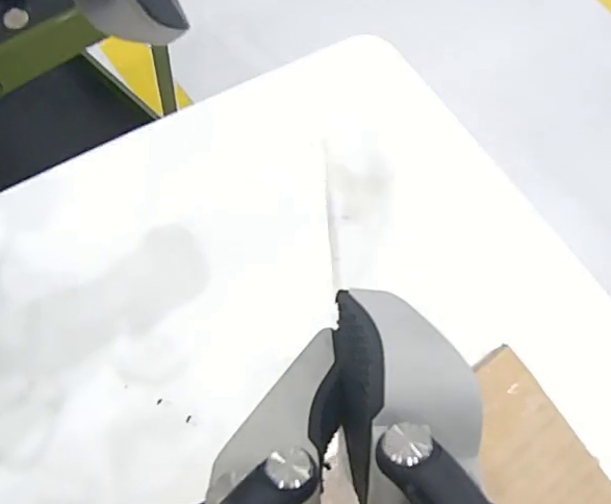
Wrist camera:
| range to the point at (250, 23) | 1.376 metres |
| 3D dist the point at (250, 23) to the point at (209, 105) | 1.043 metres |
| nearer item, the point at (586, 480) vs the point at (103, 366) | the point at (586, 480) |
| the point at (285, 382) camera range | 0.107 metres |
